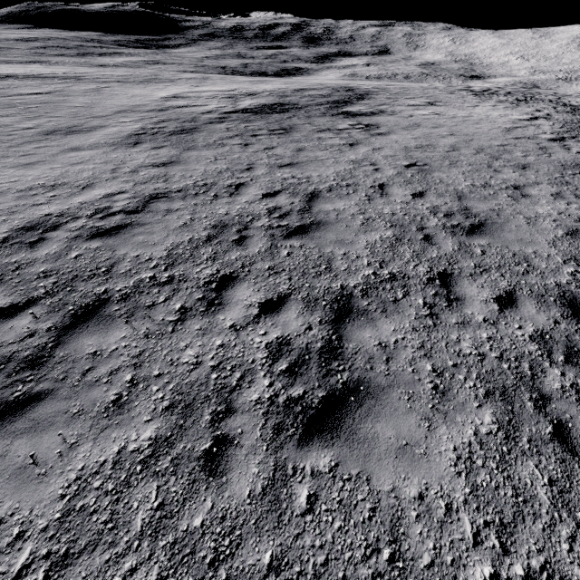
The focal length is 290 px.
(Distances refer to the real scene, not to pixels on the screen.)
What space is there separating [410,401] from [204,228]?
17.1 feet

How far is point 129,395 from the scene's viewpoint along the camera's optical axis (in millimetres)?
3672

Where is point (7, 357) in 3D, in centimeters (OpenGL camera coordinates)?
(-389, -93, -400)

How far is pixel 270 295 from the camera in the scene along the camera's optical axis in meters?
5.02

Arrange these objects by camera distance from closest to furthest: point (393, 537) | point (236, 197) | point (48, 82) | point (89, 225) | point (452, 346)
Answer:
point (393, 537) → point (452, 346) → point (89, 225) → point (236, 197) → point (48, 82)

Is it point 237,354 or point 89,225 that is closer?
point 237,354

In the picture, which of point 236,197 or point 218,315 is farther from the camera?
point 236,197

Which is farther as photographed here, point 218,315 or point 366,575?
point 218,315

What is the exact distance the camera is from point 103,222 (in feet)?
21.5

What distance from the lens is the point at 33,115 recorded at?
45.7 feet

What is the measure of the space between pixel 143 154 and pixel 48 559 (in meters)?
10.7

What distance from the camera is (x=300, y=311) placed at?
15.7 feet

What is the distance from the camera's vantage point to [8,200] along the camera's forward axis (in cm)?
723

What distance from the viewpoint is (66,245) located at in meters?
5.88

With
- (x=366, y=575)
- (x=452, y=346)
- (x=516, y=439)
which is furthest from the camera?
(x=452, y=346)

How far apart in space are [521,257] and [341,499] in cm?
600

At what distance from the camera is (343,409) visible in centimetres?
363

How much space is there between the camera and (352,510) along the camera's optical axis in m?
2.90

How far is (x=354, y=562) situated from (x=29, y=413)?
3929 mm

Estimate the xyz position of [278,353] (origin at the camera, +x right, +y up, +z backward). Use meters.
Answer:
(-0.16, -0.92, -4.18)

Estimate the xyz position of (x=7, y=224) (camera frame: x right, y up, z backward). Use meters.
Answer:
(-6.22, 1.45, -6.39)

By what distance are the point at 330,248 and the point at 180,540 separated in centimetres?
500

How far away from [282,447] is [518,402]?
10.2ft
